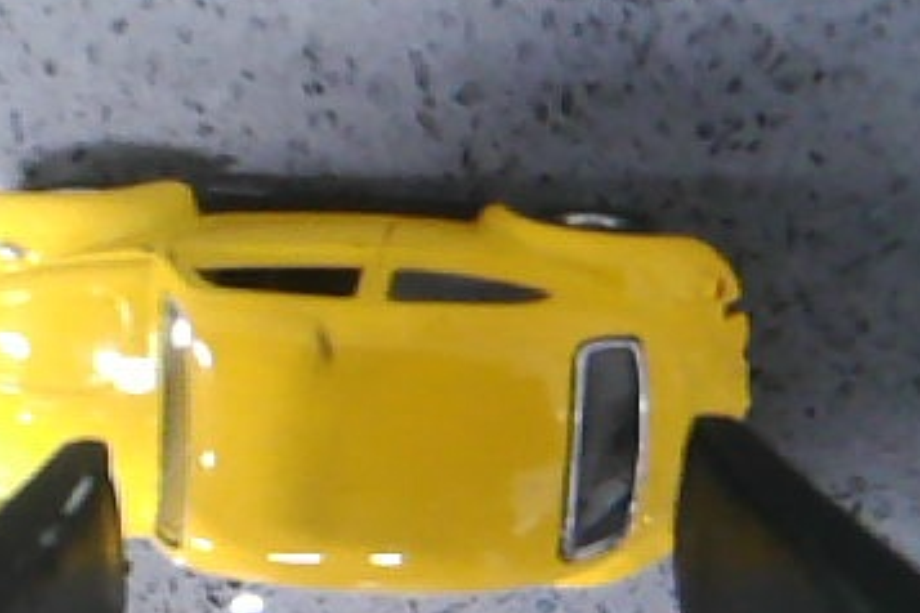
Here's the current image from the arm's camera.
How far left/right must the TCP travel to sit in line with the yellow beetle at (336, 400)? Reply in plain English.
In the left-right direction, the yellow beetle at (336, 400) is displaced from the claw by 0.3 inches left.
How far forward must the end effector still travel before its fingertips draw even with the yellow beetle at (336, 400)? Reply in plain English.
Only counting the approach direction, the yellow beetle at (336, 400) is forward of the fingertip plane by 0.9 inches.
